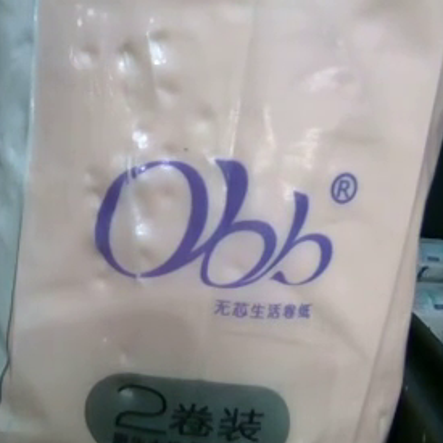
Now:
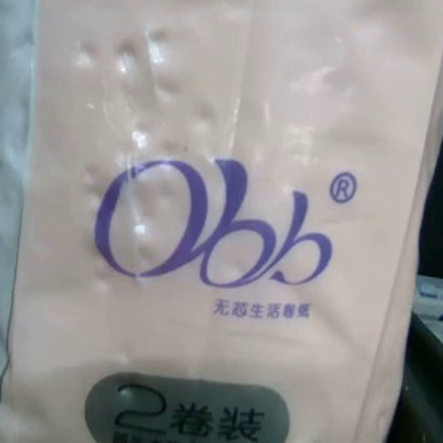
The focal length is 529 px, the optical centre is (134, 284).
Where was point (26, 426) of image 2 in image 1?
moved
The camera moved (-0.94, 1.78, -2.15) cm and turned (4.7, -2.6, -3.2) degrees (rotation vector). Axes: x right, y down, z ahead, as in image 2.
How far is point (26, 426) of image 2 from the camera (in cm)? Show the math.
Same point in image 1: it moved, so can't triangulate
Estimated depth ≈ 7.8 cm
